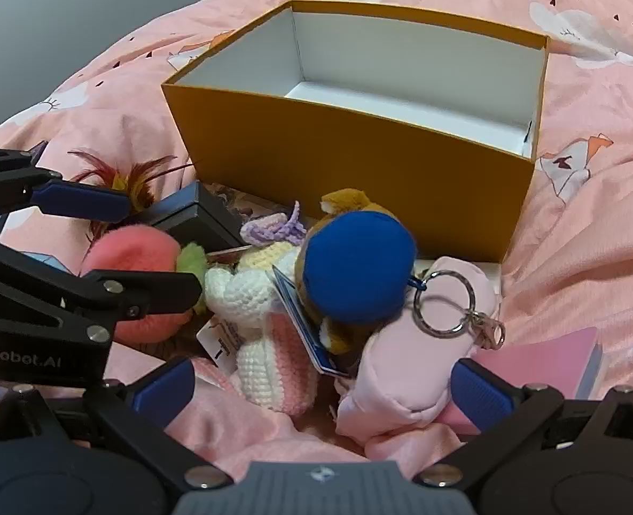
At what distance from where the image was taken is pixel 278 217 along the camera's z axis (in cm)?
25.9

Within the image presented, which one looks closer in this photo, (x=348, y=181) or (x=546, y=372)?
(x=546, y=372)

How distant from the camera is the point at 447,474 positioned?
0.186ft

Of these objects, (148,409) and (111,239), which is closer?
(148,409)

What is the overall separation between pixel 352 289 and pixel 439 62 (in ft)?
1.099

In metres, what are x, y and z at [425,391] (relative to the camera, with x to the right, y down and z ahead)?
(0.043, 0.053, 0.149)

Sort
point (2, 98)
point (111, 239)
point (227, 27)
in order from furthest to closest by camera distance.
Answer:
point (2, 98) > point (227, 27) > point (111, 239)

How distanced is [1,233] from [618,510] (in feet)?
1.247

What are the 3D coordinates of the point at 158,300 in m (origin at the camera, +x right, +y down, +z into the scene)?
(-0.063, 0.017, 0.149)

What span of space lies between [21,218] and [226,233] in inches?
6.98

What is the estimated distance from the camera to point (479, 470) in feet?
0.188

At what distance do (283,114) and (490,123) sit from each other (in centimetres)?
24.8

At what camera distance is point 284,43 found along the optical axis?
0.428 metres

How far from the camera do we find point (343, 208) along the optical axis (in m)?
0.185

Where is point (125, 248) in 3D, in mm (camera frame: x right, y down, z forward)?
(-119, -6, 229)

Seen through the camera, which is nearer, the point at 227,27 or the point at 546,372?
the point at 546,372

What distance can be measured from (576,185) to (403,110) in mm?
213

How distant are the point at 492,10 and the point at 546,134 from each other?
0.241m

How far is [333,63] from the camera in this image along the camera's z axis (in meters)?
0.452

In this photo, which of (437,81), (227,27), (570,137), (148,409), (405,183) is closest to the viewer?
(148,409)

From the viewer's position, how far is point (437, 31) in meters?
0.353

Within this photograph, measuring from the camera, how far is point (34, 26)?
0.918 meters

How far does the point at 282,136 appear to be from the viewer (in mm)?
290
